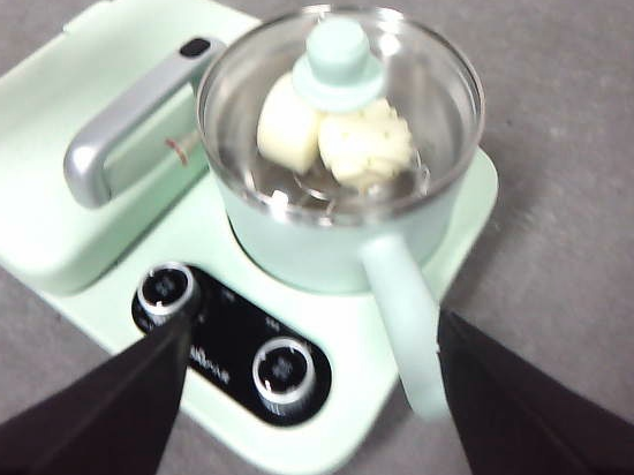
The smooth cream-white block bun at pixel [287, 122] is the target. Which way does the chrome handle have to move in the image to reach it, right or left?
Right.
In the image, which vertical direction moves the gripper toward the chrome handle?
Up.
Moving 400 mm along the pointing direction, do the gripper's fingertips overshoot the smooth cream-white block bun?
Yes.
